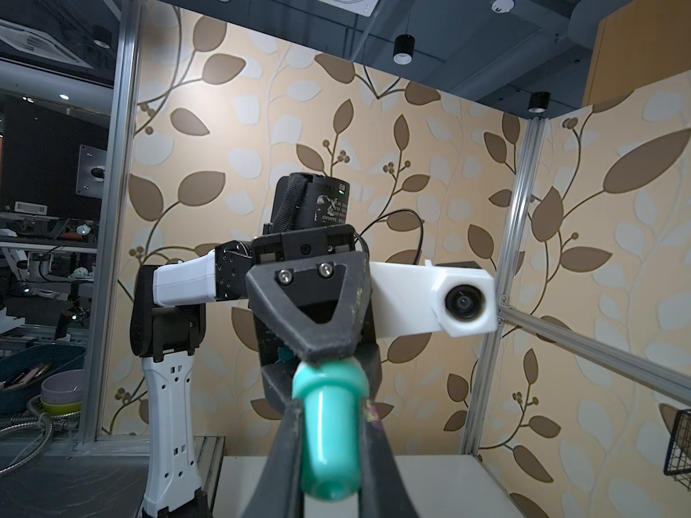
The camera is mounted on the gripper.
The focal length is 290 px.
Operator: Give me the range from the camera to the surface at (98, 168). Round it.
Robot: 72 cm
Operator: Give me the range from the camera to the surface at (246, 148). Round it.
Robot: 69 cm
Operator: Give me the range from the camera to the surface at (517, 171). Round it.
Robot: 88 cm
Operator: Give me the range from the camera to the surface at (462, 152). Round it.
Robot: 83 cm
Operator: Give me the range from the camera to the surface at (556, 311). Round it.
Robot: 75 cm
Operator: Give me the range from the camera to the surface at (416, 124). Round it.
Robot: 79 cm
